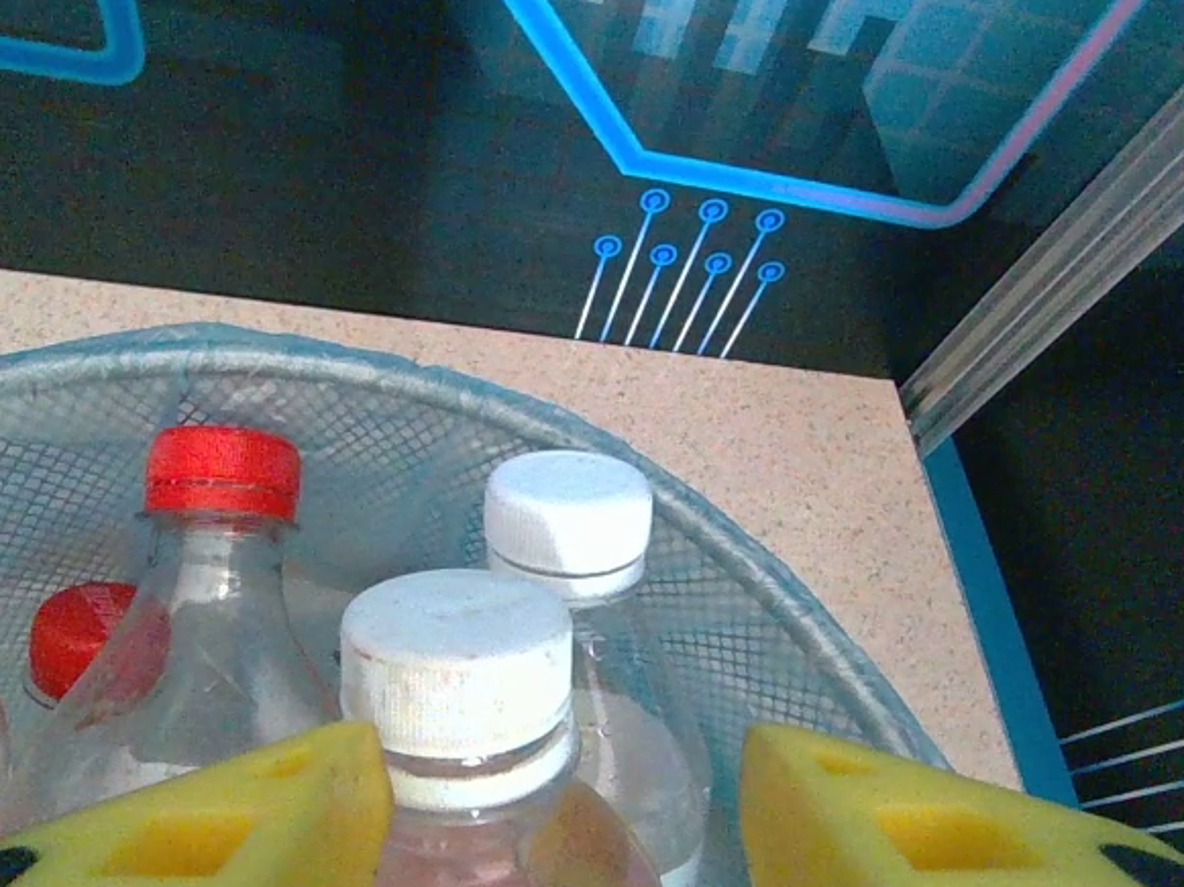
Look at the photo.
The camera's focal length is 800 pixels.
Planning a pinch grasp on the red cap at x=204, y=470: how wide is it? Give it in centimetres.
roughly 1.6cm
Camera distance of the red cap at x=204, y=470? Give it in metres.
Somewhere near 0.153m.
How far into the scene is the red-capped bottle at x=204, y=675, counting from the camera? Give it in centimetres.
Its depth is about 14.8cm.
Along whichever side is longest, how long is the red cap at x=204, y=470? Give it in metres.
Best guess, 0.028m.
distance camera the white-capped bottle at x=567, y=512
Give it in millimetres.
I'd say 141mm.
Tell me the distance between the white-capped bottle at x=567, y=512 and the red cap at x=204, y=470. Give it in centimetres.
My estimate is 7.1cm.
